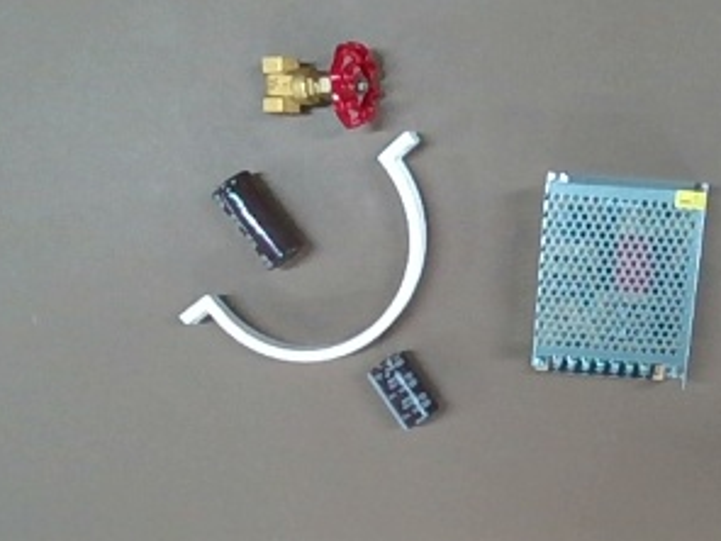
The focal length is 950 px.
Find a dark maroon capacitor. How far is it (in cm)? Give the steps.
Pixel: (244, 196)
Endpoints: (229, 178), (292, 259)
Size in the image = sqrt((292 - 229)^2 + (259 - 178)^2) = 103 px
True size ≈ 6.5 cm
Distance = focal length * true size / size in the image = 950 * 6.5 / 103 = 60.0 cm
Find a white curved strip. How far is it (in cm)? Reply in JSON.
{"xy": [213, 305], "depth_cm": 63.0}
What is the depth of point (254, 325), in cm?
65.3
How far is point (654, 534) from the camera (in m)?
0.664
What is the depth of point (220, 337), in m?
0.657
